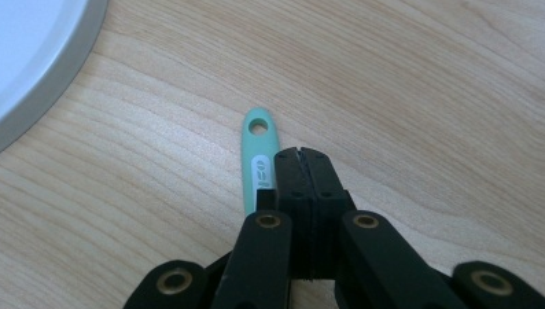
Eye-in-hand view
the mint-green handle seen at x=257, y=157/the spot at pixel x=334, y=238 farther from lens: the mint-green handle seen at x=257, y=157
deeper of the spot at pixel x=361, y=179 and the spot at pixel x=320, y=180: the spot at pixel x=361, y=179
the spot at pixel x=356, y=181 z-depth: 12 cm
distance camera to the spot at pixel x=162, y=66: 13 cm
